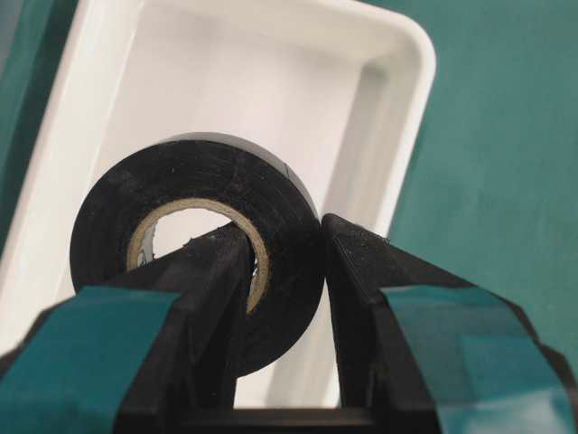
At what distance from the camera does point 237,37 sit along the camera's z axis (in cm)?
39.8

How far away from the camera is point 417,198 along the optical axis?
0.40m

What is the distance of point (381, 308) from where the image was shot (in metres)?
0.10

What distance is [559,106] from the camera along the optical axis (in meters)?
0.40

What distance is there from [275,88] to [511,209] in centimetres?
18.4

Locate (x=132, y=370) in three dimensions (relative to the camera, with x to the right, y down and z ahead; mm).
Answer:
(-21, 22, 80)

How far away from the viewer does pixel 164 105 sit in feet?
1.31

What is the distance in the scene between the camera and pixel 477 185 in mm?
398

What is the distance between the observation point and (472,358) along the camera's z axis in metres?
0.08

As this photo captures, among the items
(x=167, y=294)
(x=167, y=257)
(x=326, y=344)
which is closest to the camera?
(x=167, y=294)

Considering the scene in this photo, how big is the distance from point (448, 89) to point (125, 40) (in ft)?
0.74

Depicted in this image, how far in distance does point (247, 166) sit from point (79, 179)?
280mm

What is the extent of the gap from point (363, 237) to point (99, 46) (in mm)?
291

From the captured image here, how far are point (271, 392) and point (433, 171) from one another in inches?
7.52

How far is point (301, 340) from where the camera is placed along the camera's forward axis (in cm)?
39.6

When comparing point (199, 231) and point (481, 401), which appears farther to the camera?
point (199, 231)

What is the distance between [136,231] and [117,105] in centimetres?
27.3

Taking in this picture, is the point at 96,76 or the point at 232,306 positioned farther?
the point at 96,76

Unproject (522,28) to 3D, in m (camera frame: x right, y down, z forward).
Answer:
(0.168, -0.128, 0.397)

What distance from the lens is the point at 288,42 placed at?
397 mm

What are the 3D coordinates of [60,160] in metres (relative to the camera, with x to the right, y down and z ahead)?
(-0.141, -0.034, 0.367)

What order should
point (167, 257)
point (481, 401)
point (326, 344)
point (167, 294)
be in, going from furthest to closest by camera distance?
point (326, 344)
point (167, 257)
point (167, 294)
point (481, 401)

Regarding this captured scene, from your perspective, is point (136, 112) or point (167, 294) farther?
point (136, 112)
